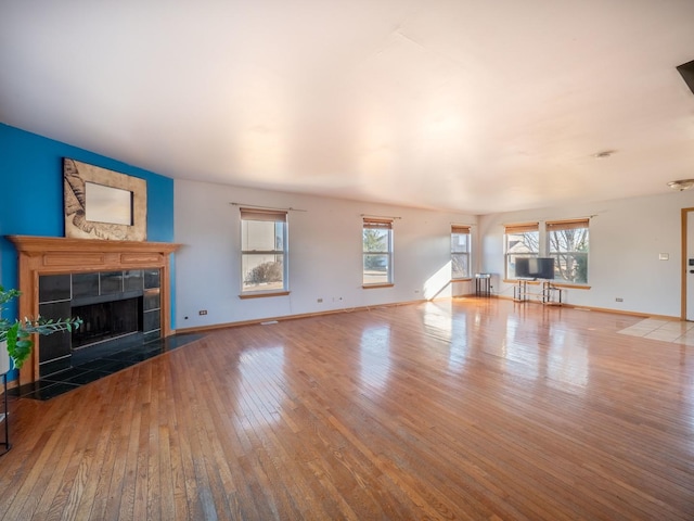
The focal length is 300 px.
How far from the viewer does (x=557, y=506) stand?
5.04 feet

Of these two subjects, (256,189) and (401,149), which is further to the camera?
(256,189)

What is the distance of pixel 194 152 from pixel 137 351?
8.91 feet

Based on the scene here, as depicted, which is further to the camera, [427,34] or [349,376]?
[349,376]

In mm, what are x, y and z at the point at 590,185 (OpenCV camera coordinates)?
(4101, -1270, 5094)

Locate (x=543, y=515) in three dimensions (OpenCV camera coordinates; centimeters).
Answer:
(96, 125, 148)

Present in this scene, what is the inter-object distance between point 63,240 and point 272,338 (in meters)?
2.76

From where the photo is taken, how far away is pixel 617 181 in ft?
15.9

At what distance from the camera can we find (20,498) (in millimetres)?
1593

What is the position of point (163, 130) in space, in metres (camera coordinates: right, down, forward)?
(-1.79, -1.26, 2.94)

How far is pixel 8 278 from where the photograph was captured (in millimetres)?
2930

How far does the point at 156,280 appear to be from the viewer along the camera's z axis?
4578 millimetres

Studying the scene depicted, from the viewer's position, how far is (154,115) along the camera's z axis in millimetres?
2607

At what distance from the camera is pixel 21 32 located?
164cm

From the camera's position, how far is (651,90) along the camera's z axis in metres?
2.17

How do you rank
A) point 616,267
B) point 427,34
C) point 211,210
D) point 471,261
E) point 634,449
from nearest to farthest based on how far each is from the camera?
point 427,34 → point 634,449 → point 211,210 → point 616,267 → point 471,261

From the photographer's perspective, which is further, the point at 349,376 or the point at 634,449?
the point at 349,376

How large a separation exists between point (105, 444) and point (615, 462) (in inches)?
130

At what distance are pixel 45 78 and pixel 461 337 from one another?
207 inches

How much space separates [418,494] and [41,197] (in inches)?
172

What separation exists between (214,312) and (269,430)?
3.45 meters

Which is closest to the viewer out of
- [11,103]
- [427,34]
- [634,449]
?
[427,34]

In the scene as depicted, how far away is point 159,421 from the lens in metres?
2.34
